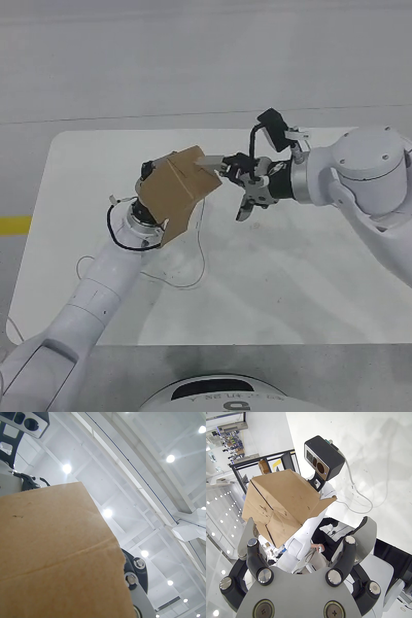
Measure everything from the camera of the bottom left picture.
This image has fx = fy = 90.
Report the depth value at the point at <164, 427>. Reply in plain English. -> Approximately 11 ft.
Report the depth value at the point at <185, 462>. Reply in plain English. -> Approximately 12 ft.
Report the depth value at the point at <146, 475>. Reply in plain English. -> Approximately 15 ft.
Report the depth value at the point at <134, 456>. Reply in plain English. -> Approximately 14 ft.
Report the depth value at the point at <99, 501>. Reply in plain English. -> Approximately 19 ft.
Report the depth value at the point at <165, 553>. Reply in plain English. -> Approximately 17 ft.
